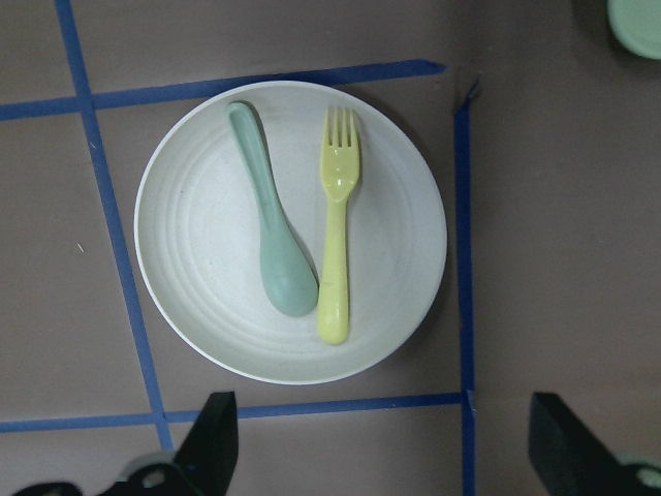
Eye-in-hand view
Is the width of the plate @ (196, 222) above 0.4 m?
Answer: No
